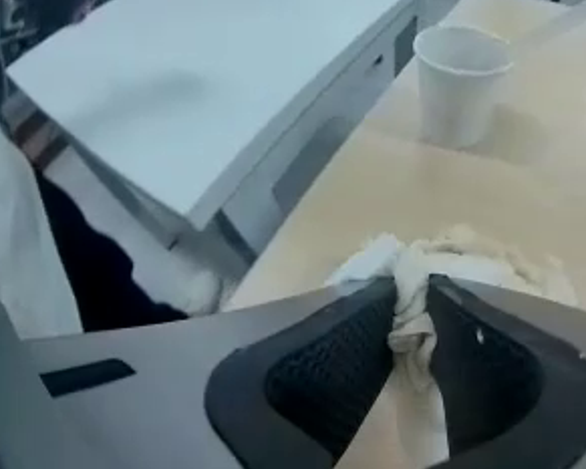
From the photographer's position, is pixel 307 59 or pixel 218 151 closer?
pixel 218 151

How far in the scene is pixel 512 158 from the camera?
0.174 meters

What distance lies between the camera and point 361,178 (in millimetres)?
203

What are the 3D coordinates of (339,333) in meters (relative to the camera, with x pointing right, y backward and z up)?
(0.011, -0.086, -0.027)

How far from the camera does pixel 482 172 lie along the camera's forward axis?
6.99 inches

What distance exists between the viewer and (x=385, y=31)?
0.341m

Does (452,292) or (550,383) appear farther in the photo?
(452,292)

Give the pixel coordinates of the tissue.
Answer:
(448, 266)

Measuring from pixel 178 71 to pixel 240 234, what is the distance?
21.6 cm

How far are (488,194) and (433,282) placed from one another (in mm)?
110

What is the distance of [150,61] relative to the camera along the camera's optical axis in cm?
37.8

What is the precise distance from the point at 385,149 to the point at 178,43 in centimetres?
35.7

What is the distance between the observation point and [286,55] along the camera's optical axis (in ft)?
0.976

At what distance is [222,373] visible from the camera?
0.067 metres

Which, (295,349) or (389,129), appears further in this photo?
(389,129)

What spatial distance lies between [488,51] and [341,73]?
17.5 centimetres

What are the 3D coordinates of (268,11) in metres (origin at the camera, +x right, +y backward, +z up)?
(-0.058, -0.382, 0.314)

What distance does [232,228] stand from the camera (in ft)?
0.902
